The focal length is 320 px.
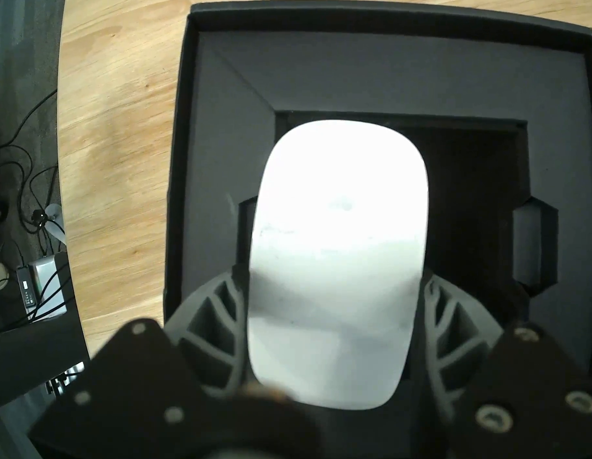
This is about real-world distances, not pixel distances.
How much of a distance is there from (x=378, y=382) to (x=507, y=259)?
99 millimetres

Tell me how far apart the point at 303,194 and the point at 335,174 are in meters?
0.012

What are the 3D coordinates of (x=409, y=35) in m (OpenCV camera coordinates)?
(0.053, -0.093, 0.134)

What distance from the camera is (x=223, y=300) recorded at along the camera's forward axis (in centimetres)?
9.9

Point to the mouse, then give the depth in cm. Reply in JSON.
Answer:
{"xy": [336, 252], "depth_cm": 10.1}

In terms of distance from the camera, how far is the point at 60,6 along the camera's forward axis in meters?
1.099

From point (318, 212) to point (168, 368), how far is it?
0.058m

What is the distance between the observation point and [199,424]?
0.056 meters

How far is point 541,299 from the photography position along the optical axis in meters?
0.134

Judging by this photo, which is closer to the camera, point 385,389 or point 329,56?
point 385,389

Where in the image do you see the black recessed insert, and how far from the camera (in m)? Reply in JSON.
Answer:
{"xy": [235, 81], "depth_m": 0.143}

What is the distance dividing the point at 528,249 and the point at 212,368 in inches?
6.11

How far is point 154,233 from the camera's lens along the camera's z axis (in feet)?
0.992

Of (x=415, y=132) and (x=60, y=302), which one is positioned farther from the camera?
(x=60, y=302)

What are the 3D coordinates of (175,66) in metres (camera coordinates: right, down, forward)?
(-0.122, -0.157, 0.294)

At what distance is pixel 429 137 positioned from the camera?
14.8cm

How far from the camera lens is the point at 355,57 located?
0.450 ft

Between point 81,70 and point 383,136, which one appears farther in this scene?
point 81,70

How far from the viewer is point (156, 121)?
0.977 ft
